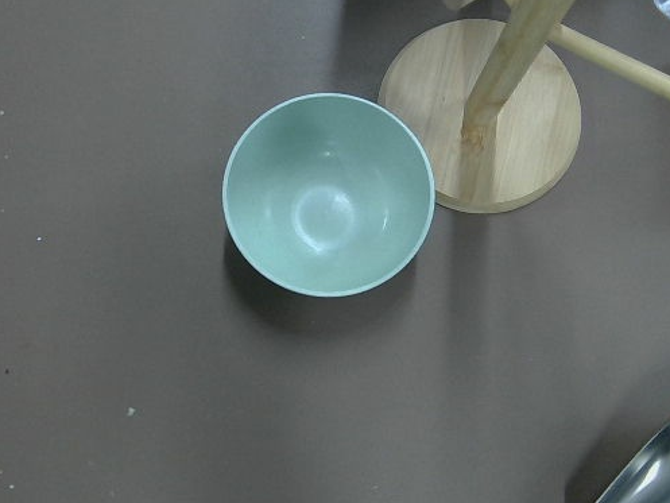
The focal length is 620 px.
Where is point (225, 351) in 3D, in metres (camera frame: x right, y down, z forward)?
(-0.075, 0.068, 0.430)

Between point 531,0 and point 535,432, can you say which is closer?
point 531,0

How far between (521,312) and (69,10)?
408 millimetres

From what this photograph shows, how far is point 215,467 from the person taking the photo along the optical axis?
416 mm

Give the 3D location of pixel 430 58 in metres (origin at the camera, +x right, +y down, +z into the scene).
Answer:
(0.071, -0.144, 0.461)

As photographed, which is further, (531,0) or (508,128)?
(508,128)

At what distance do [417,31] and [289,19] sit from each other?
3.92 inches

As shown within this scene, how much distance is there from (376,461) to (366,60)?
291 mm

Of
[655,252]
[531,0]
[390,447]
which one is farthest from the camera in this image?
[655,252]

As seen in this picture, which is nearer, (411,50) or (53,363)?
(53,363)

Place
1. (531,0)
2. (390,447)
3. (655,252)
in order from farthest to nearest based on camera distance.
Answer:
(655,252) > (390,447) > (531,0)

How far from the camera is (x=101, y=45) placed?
472mm

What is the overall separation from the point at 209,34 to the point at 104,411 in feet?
0.936

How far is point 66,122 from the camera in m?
0.460

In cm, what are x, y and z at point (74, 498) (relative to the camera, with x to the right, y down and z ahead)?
(-16.9, 16.1, 41.2)

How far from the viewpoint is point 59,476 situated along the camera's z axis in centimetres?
41.4

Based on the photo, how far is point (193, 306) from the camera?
0.436 m

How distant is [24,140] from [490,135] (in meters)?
0.340

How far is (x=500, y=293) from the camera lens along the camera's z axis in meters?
0.440

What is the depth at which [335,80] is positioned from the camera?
18.47 inches

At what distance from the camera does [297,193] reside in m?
0.439

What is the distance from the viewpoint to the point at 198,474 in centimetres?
41.5

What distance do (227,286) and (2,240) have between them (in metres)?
0.163
